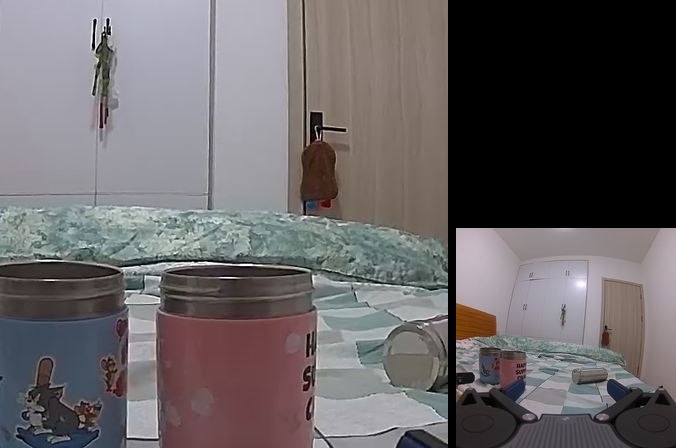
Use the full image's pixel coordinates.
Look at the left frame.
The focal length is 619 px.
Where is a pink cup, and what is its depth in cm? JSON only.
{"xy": [236, 381], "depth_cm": 28.5}
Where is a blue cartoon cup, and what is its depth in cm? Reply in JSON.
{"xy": [52, 377], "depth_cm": 27.8}
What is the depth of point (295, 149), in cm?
235.7
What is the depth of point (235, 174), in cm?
235.2
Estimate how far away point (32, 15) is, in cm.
226.1
